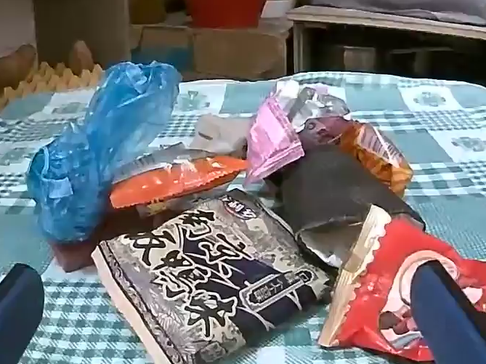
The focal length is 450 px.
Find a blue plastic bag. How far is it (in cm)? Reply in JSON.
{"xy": [98, 153], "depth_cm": 25.1}
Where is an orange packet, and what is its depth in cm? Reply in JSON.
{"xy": [177, 180], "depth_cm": 26.8}
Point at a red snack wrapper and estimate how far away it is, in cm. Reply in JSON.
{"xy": [386, 285], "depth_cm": 21.6}
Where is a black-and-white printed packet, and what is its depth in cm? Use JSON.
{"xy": [210, 297], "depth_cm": 20.4}
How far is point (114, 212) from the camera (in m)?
0.275
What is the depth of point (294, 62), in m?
1.007
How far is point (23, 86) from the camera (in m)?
0.838
